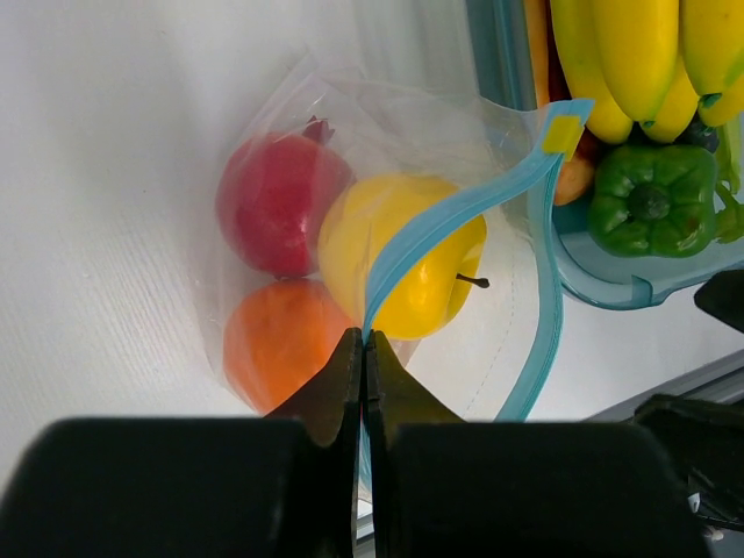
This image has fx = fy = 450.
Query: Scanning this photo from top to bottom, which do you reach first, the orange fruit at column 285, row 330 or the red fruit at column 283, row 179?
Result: The red fruit
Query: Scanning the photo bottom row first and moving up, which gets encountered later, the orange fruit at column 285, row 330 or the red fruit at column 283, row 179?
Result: The red fruit
